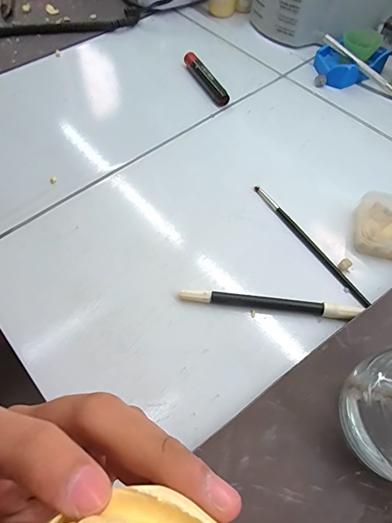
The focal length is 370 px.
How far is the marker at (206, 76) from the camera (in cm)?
42.5
